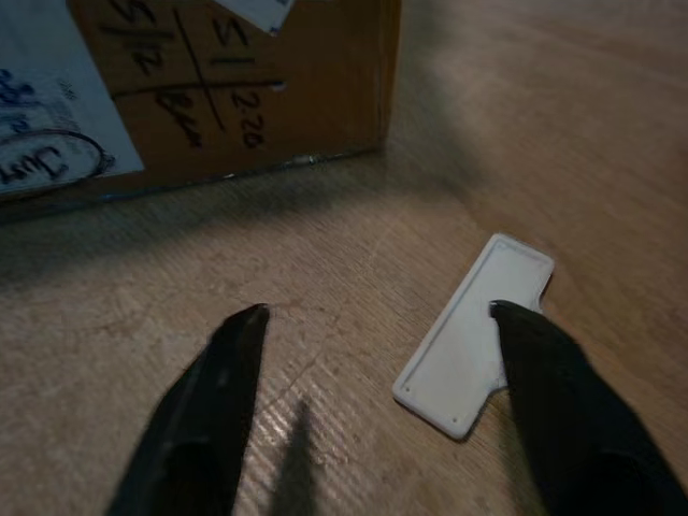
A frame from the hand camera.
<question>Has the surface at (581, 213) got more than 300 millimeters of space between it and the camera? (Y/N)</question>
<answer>N</answer>
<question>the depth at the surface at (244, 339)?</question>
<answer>The camera is 90 millimeters from the surface at (244, 339).</answer>
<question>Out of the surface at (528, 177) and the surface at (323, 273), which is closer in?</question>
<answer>Closer: the surface at (323, 273)</answer>
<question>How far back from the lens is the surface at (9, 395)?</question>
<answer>The surface at (9, 395) sits about 141 millimeters away.</answer>
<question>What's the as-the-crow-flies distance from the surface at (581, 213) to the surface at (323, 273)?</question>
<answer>Close to 111 millimeters.</answer>
